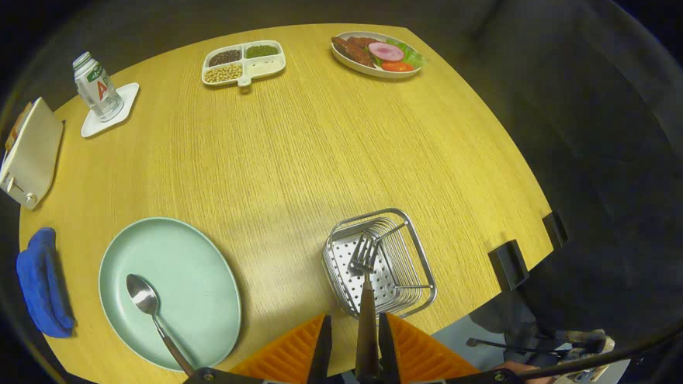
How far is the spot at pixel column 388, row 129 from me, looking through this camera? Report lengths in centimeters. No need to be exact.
39
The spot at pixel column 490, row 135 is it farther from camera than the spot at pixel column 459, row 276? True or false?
true
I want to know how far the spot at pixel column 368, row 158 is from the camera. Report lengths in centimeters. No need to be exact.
36
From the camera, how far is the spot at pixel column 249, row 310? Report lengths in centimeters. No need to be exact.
24
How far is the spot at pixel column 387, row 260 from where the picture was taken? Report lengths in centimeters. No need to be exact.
29
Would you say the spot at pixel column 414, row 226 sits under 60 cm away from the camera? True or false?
true
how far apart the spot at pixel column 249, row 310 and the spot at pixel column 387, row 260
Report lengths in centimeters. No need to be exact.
18
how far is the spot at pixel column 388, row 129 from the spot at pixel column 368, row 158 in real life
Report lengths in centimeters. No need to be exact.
8
